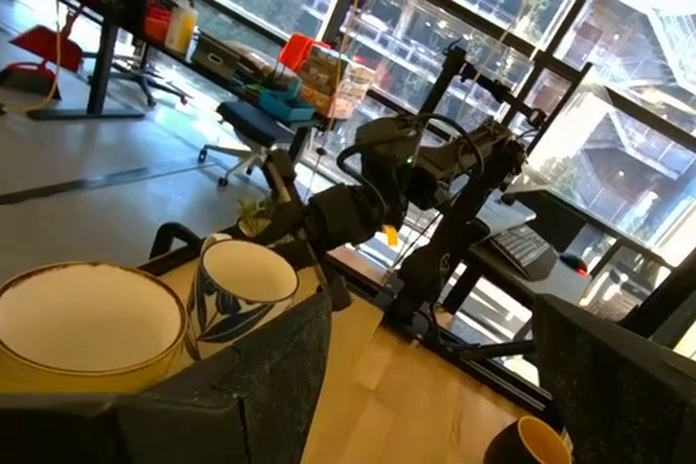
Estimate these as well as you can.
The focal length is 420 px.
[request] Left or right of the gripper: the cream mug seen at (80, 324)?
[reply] Left.
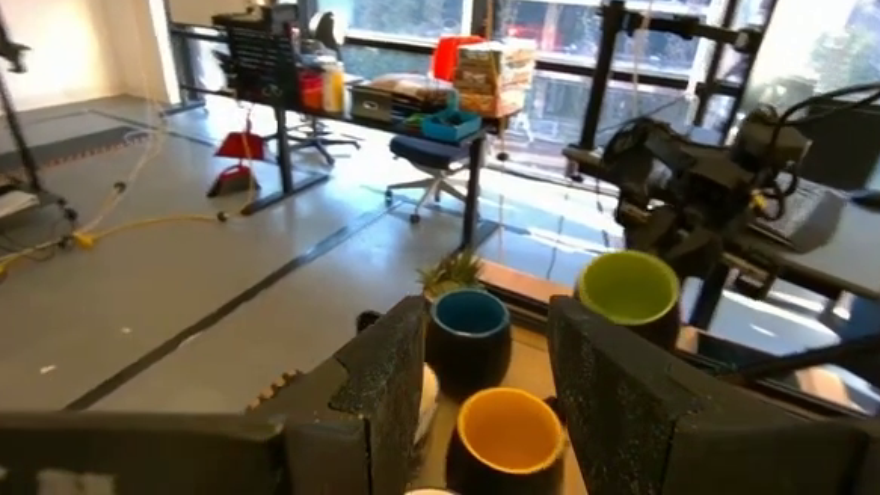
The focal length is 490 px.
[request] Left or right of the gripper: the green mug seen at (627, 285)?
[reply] Right.
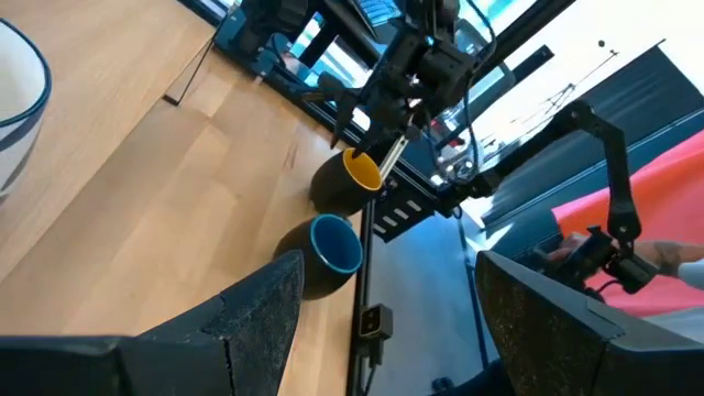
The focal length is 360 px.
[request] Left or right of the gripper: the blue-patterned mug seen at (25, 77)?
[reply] Left.
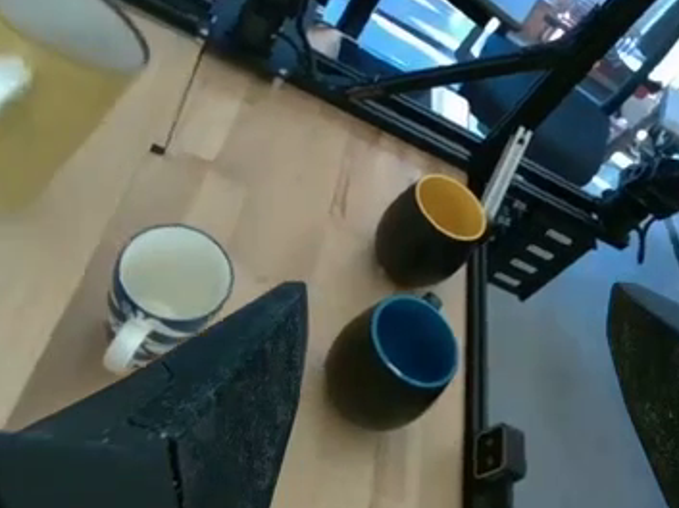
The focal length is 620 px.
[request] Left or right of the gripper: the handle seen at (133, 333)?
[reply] Left.
